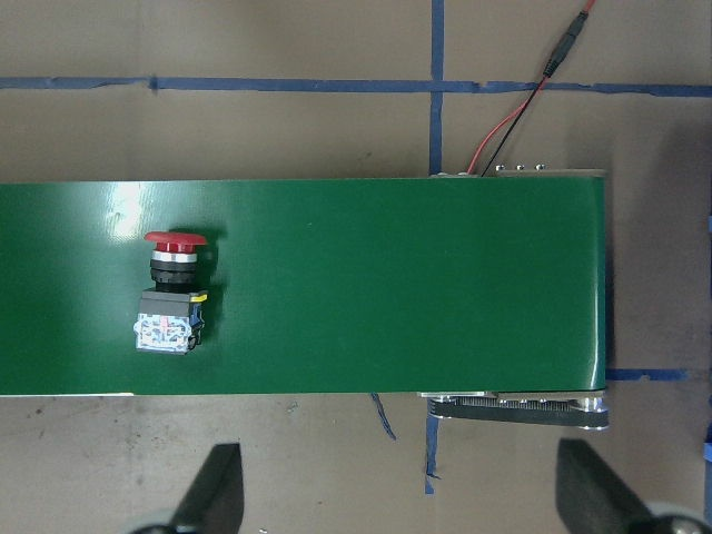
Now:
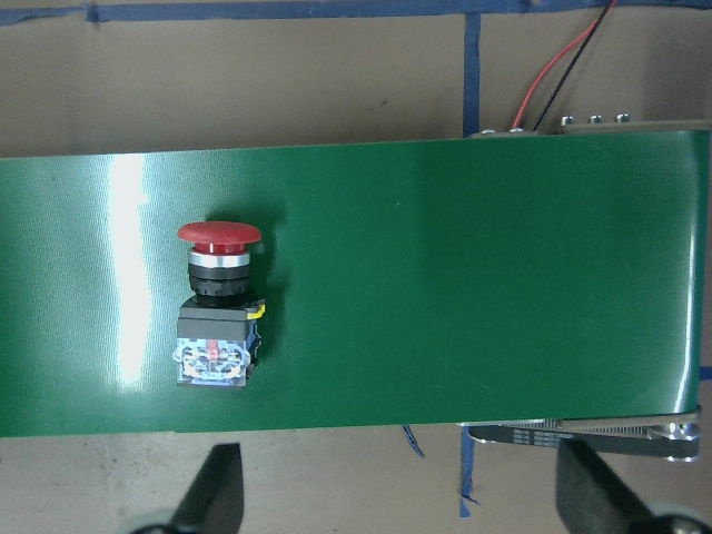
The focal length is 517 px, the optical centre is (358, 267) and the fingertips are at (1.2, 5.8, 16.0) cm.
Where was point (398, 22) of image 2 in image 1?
[382, 97]
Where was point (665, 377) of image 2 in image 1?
[577, 361]
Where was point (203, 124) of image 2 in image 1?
[227, 164]
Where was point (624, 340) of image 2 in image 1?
[542, 332]
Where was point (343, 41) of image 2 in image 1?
[339, 109]
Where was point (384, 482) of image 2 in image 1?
[362, 460]
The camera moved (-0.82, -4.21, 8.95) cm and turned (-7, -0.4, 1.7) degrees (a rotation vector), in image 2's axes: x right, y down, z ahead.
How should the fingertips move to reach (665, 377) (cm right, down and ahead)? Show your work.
Same point in image 1: (577, 361)
Lens distortion: small
With the camera's turn undone = (577, 361) rotated by (7, 0.4, -1.7) degrees = (580, 291)
Shift in y = 291 - 377 = -86 px
Pixels from centre = 291 - 267 = 24 px
Depth = (focal length · move down - pixels from centre · move ahead) / shift = (517 · (-4.21) - 24 · 8.95) / (-86) = (-2176.57 - 214.8) / (-86) = -2391.37 / (-86) = 27.8 cm
Right of the camera = (x - centre x) · depth / focal length = (665 - 358) · 27.8 / 517 = 16.5 cm
Down from the camera = (y - centre y) · depth / focal length = (377 - 267) · 27.8 / 517 = 5.9 cm
Offset = (right, down, depth) - fingertips = (16.5, 5.9, 27.8) - (1.2, 5.8, 16.0) = (15.3, 0.1, 11.8) cm
Between the fingers? no
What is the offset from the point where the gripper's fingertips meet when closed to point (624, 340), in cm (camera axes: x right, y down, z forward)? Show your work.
Same point in image 1: (542, 332)
Lens distortion: small
With the camera's turn undone = (542, 332) rotated by (7, 0.4, -1.7) degrees = (546, 263)
Shift in x = 546 - 624 = -78 px
Pixels from centre = 546 - 358 = 188 px
Depth = (focal length · move right - pixels from centre · move ahead) / shift = (517 · (-0.82) - 188 · 8.95) / (-78) = (-423.94 - 1682.6) / (-78) = -2106.54 / (-78) = 27.0 cm
Right of the camera = (x - centre x) · depth / focal length = (624 - 358) · 27.0 / 517 = 13.9 cm
Down from the camera = (y - centre y) · depth / focal length = (340 - 267) · 27.0 / 517 = 3.8 cm
Offset = (right, down, depth) - fingertips = (13.9, 3.8, 27.0) - (1.2, 5.8, 16.0) = (12.7, -2.0, 11.0) cm
Between the fingers? no
